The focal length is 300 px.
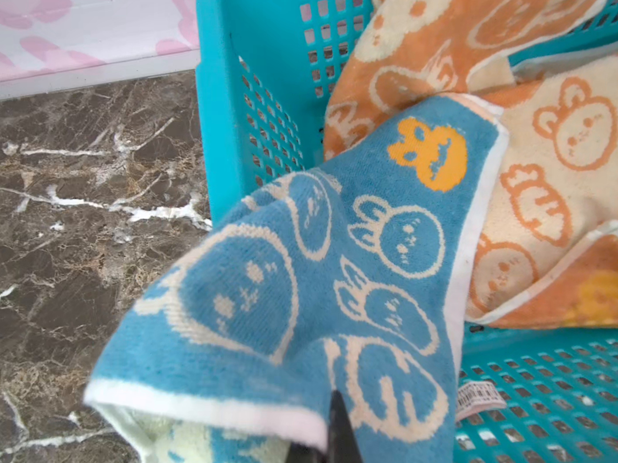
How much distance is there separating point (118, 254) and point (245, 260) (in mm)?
204

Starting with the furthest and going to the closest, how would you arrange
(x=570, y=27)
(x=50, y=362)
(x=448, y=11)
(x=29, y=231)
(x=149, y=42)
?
(x=149, y=42), (x=29, y=231), (x=50, y=362), (x=570, y=27), (x=448, y=11)

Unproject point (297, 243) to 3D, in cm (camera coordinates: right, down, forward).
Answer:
(-0.4, 0.5, 12.0)

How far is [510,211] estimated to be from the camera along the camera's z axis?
0.206 meters

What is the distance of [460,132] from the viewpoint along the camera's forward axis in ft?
0.648

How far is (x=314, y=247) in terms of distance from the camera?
0.130 meters

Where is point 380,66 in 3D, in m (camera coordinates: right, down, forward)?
(0.044, -0.094, 0.180)

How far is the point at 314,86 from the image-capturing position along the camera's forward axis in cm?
21.9

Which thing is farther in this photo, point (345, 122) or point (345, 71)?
point (345, 122)

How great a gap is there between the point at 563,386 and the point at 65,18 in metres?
0.437

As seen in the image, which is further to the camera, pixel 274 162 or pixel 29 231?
pixel 29 231

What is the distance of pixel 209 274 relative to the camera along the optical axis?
0.090 metres

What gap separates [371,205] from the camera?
0.626ft

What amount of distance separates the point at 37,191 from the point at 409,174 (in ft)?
1.038

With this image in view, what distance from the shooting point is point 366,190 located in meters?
0.193

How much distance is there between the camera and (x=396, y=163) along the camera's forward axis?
196 mm

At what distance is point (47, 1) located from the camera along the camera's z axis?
252 millimetres

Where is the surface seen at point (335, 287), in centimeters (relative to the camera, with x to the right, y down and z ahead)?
(1.2, 2.4, 13.3)

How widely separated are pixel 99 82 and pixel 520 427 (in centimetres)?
39.2

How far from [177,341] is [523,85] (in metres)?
0.251

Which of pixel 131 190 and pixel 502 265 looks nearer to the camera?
pixel 502 265

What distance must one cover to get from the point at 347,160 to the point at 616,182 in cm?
19.2

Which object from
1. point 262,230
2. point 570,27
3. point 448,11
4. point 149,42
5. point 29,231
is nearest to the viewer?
point 262,230
